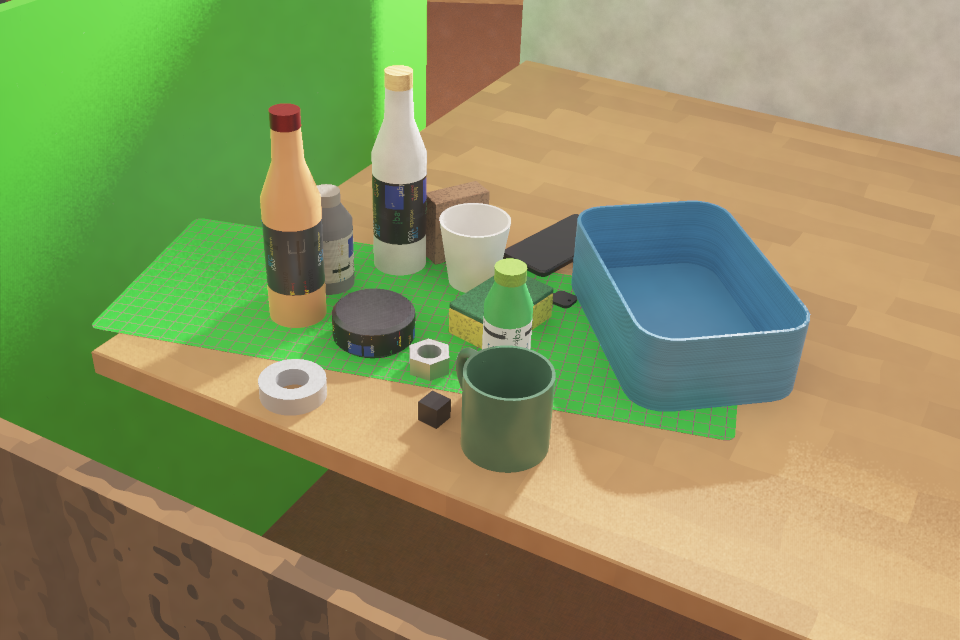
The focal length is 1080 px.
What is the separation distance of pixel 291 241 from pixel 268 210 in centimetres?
3.8

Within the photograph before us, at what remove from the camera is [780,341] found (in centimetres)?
101.7

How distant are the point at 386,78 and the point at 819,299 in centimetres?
53.9

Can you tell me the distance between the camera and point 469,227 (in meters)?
1.224

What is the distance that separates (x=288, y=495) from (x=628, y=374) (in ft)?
3.498

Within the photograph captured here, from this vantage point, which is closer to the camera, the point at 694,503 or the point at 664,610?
the point at 694,503

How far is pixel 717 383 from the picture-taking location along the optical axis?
103.1 cm

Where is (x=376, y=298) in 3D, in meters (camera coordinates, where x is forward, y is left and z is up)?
(1.123, 0.107, 0.022)

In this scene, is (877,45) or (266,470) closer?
(877,45)

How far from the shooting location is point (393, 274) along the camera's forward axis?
122.9 cm

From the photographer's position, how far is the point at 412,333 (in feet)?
3.637

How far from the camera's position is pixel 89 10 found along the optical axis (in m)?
1.223

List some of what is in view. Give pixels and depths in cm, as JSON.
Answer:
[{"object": "cup", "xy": [473, 251], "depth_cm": 116.3}]

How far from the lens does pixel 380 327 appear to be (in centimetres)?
107.9

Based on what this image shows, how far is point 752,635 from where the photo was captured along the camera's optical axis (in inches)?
33.11

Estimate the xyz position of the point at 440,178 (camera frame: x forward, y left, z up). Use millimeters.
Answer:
(1438, 52, 188)

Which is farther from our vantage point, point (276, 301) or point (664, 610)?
point (664, 610)

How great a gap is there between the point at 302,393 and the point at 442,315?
21.0 cm
